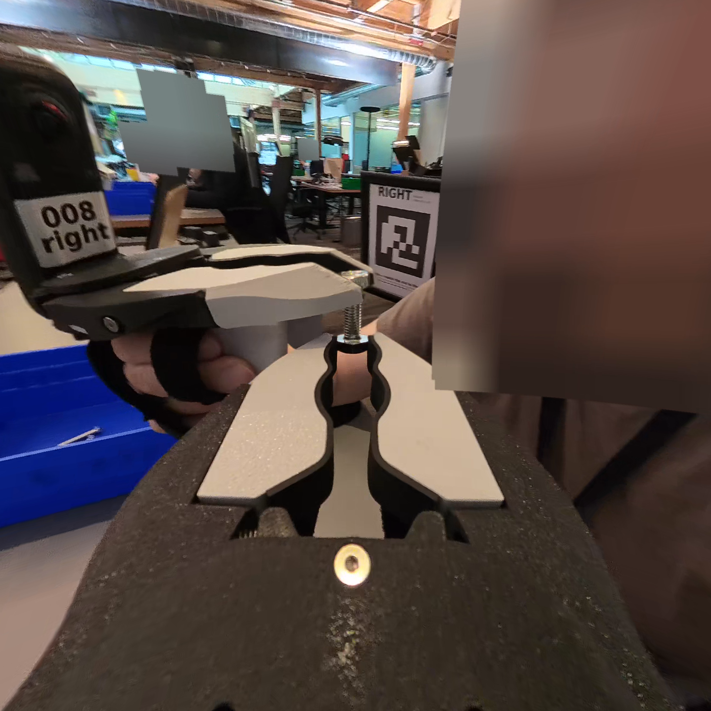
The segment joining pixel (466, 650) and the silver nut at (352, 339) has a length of 10.4 centimetres.
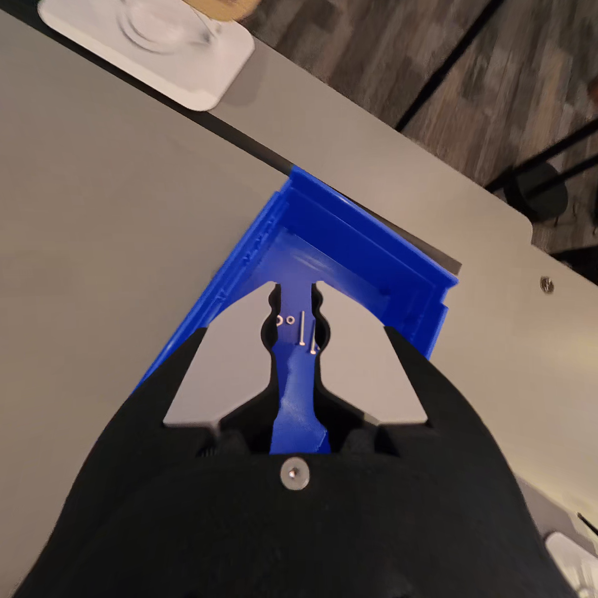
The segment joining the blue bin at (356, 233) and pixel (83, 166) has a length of 33.0 centimetres.
